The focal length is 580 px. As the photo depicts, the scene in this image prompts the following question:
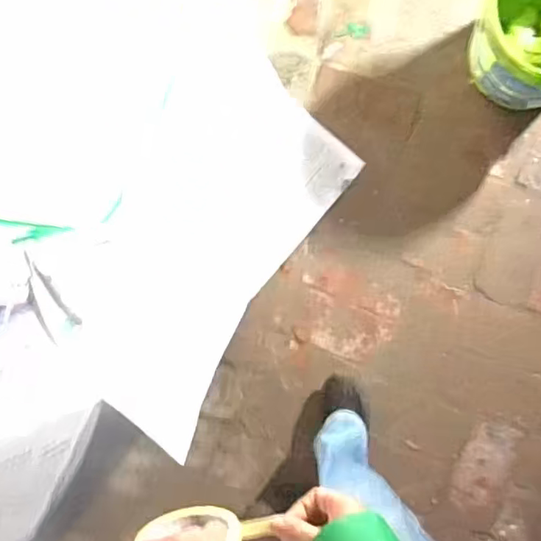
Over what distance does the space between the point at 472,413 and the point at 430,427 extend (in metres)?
0.089

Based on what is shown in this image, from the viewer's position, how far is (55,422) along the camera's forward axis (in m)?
0.805

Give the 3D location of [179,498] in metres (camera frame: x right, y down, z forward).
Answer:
(-0.196, 0.492, 1.237)

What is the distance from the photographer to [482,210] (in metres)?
1.154

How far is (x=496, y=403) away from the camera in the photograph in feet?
3.792

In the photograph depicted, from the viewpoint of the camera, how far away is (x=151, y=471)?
126.7cm

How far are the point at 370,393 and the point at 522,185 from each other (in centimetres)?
51.6

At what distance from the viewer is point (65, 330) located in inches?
33.98

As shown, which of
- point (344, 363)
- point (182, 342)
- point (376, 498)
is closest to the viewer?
point (376, 498)

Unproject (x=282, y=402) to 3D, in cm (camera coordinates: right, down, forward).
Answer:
(2.6, 28.3, 123.3)

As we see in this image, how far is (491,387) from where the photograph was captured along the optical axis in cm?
116.2

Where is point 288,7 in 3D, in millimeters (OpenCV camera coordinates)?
(40, -544, 1237)

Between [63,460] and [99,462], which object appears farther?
[99,462]

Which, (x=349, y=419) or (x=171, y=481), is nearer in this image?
(x=349, y=419)

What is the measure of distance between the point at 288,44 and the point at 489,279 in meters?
0.643

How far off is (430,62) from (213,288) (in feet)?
2.025

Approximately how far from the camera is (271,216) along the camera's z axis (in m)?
1.193

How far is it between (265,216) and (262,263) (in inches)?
3.84

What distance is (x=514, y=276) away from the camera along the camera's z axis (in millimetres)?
1138

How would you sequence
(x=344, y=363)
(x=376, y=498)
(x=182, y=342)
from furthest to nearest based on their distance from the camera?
(x=344, y=363) > (x=182, y=342) > (x=376, y=498)

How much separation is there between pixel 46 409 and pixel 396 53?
0.909m

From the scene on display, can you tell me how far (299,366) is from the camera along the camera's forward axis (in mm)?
1224
